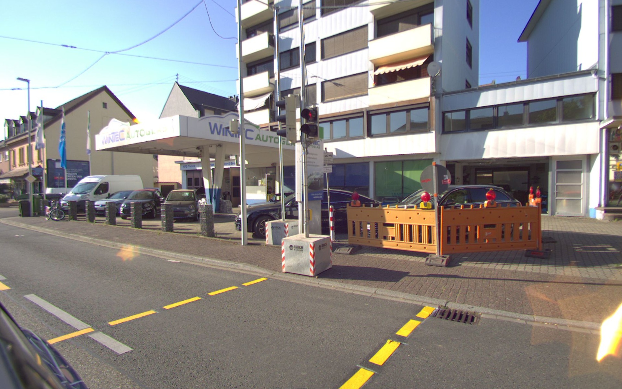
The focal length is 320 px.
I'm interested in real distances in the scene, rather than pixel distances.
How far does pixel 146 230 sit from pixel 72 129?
3028cm

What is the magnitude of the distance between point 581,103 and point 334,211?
13.8 metres

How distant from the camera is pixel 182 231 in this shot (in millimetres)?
12108

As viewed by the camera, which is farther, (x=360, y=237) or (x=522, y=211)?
(x=360, y=237)

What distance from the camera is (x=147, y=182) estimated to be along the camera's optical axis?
136 feet

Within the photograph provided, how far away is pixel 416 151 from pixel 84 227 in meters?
16.1

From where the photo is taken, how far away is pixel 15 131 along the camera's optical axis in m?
40.0

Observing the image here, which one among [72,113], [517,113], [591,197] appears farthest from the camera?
[72,113]

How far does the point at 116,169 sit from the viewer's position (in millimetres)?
38296

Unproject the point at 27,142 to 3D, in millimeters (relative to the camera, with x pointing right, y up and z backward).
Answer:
(-31424, 5571, -36413)

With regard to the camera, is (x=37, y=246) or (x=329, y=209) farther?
(x=37, y=246)

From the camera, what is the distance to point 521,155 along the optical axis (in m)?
14.6

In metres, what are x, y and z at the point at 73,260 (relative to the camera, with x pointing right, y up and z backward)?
(-5.31, -1.49, -7.38)

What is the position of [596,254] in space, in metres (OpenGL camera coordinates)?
(6.19, -1.27, -6.90)

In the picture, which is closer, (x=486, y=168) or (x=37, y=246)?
(x=37, y=246)

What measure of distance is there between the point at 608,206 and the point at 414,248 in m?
11.4

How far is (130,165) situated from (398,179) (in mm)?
34459

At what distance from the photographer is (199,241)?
9.42 metres

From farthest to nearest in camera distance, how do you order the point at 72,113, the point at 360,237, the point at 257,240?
the point at 72,113 > the point at 257,240 > the point at 360,237

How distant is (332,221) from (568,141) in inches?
458

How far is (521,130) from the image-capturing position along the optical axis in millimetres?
14531

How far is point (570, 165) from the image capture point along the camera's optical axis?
1408cm

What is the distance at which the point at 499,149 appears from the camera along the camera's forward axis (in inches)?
592
